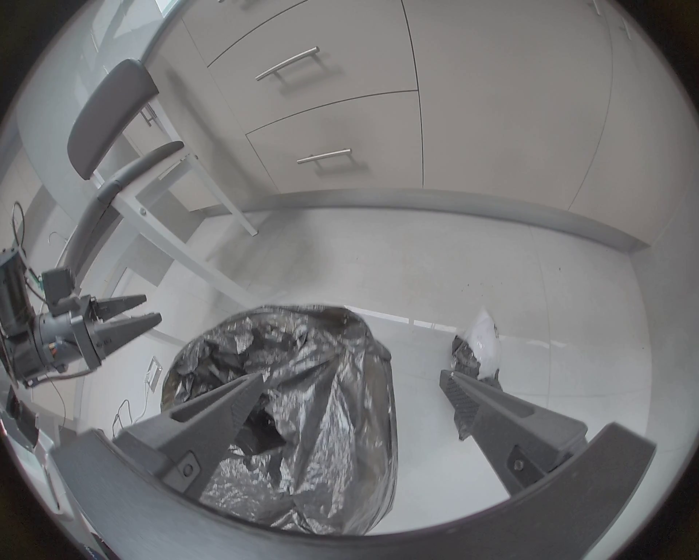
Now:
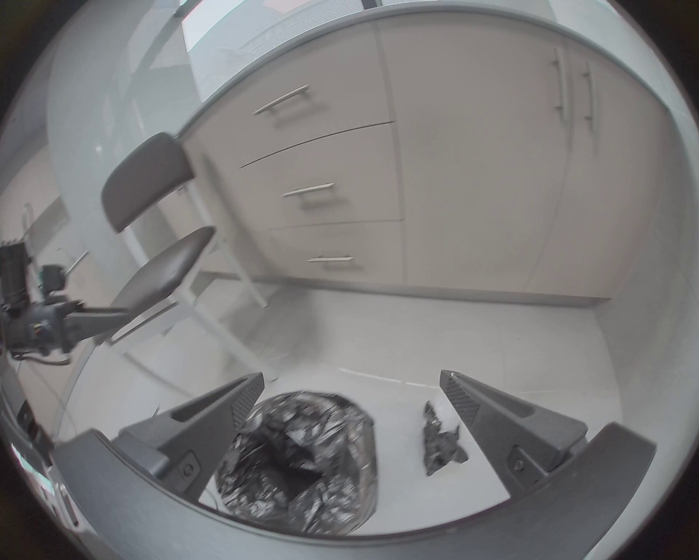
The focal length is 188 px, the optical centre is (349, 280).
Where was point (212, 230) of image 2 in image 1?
[179, 144]
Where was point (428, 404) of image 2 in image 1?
[458, 339]
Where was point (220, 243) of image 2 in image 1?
[191, 160]
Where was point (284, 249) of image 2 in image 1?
[267, 156]
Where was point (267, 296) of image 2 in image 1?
[257, 224]
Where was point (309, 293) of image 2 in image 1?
[304, 213]
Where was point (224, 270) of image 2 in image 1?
[210, 203]
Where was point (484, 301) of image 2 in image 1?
[516, 220]
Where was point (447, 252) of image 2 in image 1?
[479, 137]
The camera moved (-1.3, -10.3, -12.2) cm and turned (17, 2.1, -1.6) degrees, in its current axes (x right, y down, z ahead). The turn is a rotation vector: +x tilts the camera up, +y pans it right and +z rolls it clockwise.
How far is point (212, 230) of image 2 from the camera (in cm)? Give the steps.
Same point in image 1: (179, 144)
Lens distortion: too large to triangulate
Estimated depth: about 51.0 cm
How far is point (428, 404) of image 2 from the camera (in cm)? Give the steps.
Same point in image 1: (458, 339)
Lens distortion: too large to triangulate
Estimated depth: about 39.4 cm
